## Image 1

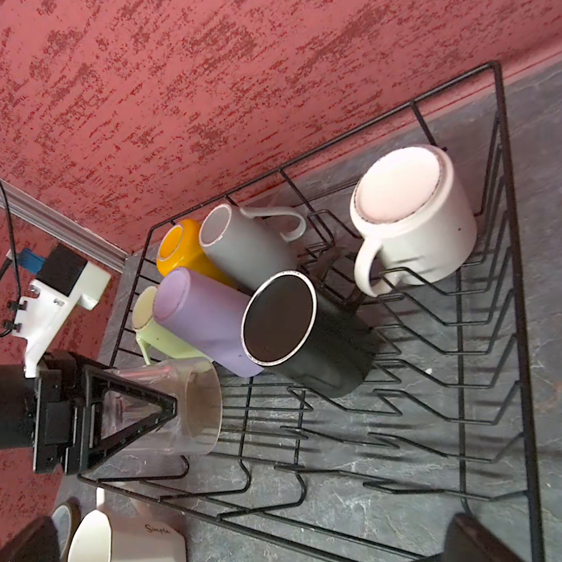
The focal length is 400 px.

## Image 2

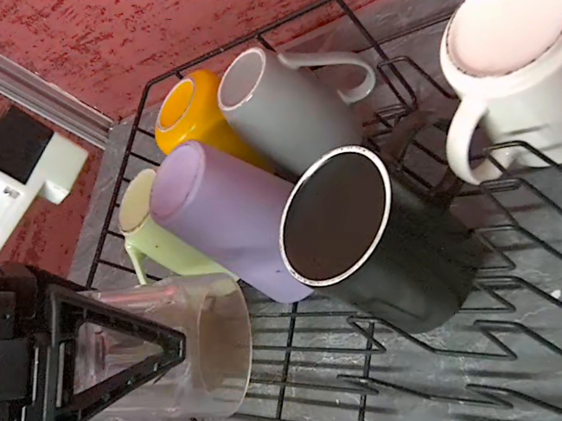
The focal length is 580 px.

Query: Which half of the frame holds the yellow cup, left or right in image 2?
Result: left
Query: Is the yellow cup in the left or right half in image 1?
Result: left
